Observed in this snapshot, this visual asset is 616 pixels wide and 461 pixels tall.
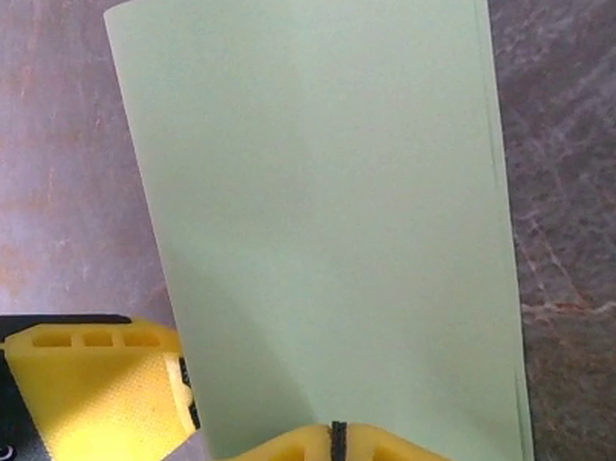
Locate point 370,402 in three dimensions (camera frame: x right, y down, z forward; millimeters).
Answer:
(12, 33, 115)

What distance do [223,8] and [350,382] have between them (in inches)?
3.27

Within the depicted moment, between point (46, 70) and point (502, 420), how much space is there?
0.811 feet

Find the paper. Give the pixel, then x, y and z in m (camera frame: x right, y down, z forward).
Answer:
(323, 208), at (0.003, -0.004, 0.117)

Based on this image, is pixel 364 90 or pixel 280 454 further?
pixel 364 90

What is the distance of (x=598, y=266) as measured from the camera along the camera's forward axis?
7.3 centimetres

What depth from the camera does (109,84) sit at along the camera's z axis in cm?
20.6

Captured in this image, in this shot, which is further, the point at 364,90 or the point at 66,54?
the point at 66,54

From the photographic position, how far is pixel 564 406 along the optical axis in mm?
82

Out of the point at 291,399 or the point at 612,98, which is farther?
the point at 291,399

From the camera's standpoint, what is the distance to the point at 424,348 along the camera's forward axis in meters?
0.103

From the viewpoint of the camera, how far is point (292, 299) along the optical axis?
0.404 feet

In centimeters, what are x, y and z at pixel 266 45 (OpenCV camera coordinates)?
(-0.8, -3.8, 12.3)

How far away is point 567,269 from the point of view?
0.253ft

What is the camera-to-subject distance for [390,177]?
3.97 inches

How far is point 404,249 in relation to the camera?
0.100 meters

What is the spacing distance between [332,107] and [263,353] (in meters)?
0.053
